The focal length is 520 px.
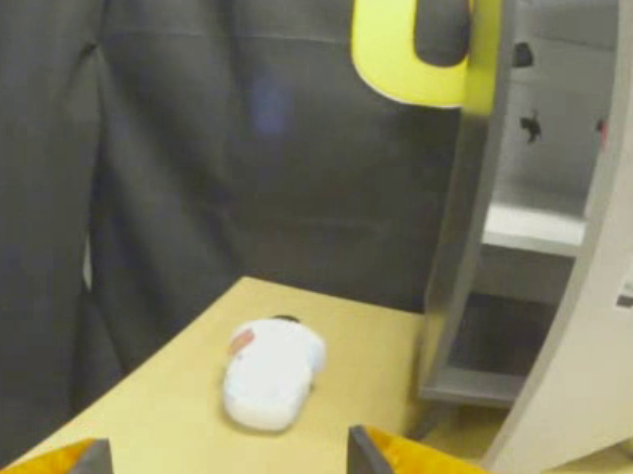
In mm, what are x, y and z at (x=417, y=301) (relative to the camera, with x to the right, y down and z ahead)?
(210, 153, 1042)

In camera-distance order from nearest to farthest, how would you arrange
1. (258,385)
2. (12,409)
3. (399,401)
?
(258,385), (399,401), (12,409)

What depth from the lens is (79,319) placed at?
111.3 cm

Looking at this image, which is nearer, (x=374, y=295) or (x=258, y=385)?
(x=258, y=385)

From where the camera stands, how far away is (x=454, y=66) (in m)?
0.87

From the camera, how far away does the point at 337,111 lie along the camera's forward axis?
94.1cm

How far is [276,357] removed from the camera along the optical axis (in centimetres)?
68.1

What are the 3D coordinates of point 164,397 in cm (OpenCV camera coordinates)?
(-21.4, 27.3, 69.6)

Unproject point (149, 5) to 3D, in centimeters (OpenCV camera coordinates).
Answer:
(-33.0, -53.8, 91.0)

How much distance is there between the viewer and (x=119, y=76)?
96.9 cm

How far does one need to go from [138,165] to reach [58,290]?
1.176ft

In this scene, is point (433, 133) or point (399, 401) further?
point (433, 133)

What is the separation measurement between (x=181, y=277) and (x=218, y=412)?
47.4 cm

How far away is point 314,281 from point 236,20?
620mm

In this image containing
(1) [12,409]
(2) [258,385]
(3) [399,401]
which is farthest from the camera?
(1) [12,409]

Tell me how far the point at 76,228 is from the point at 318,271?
531 mm

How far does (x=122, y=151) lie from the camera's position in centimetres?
101.0

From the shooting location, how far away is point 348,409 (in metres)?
0.73

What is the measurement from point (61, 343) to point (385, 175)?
813 millimetres

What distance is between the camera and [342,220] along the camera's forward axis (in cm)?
100.8

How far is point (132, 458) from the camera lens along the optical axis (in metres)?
0.56

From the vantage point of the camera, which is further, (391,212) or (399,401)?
(391,212)

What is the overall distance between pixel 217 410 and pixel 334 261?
0.45 m
